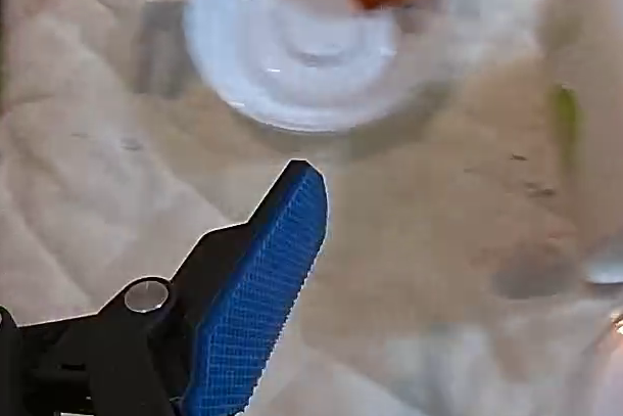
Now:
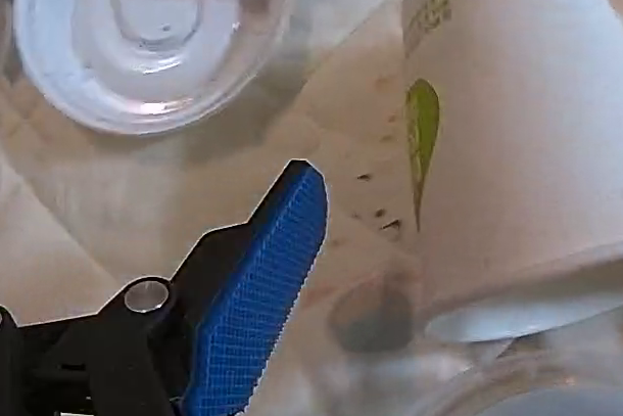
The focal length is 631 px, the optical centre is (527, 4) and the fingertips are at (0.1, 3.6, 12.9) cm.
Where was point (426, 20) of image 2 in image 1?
[562, 35]
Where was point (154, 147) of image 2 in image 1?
[326, 147]
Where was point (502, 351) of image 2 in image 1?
out of view
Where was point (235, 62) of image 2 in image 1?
[394, 73]
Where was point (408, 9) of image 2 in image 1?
[543, 27]
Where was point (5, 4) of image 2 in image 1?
[160, 32]
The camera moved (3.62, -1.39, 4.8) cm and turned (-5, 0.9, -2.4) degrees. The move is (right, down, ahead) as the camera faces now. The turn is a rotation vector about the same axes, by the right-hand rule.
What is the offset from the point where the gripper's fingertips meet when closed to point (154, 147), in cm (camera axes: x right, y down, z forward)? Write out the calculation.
Same point in image 1: (326, 147)
Lens distortion: too large to triangulate
Depth ≈ 15.9 cm
Right of the camera ≈ -11.0 cm
Down from the camera ≈ 4.2 cm
From the fingertips = (right, down, depth) − fingertips = (-11.0, 4.2, 15.9) − (0.1, 3.6, 12.9) = (-11.1, 0.6, 3.0) cm
Between the fingers? no
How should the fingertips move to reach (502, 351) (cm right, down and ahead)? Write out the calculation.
Same point in image 1: out of view, so can't triangulate
Depth ≈ 14.2 cm
Right of the camera ≈ -0.6 cm
Down from the camera ≈ 8.8 cm
From the fingertips = (right, down, depth) − fingertips = (-0.6, 8.8, 14.2) − (0.1, 3.6, 12.9) = (-0.7, 5.2, 1.3) cm
Between the fingers? no
